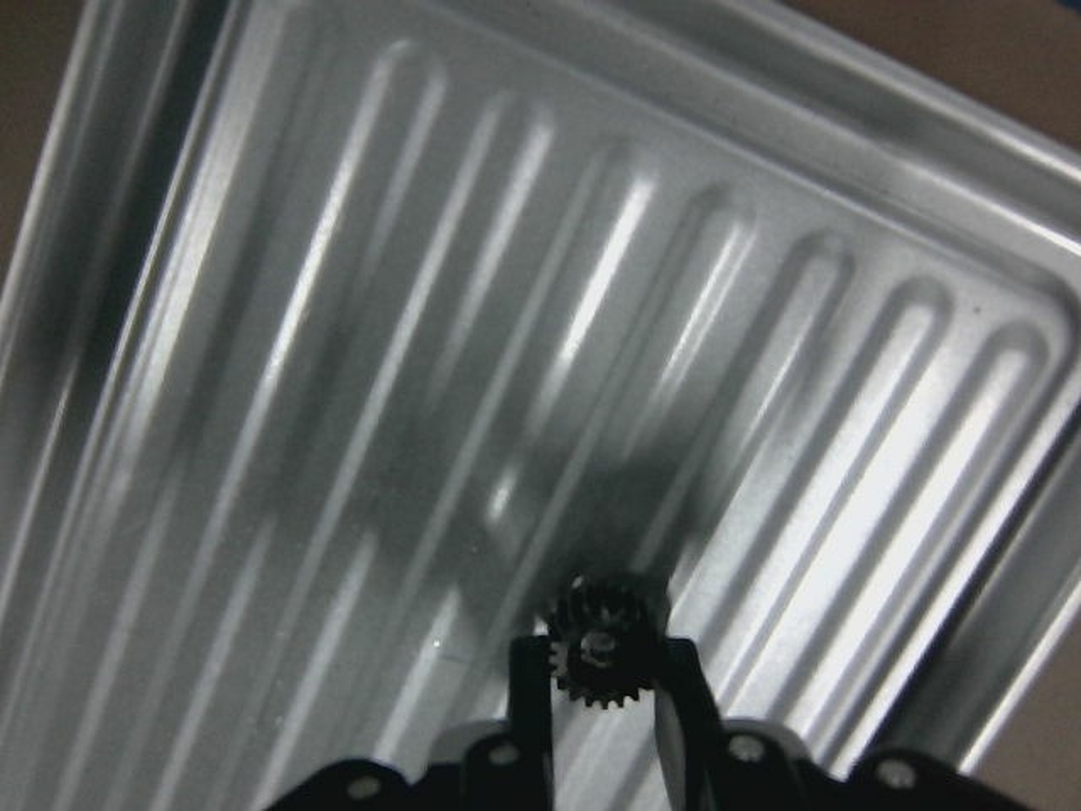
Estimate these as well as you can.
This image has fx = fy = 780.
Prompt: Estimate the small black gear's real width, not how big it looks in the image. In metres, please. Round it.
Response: 0.02 meters

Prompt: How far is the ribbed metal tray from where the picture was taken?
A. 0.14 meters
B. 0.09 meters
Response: A

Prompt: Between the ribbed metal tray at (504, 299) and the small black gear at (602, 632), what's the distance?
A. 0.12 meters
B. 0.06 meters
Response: B

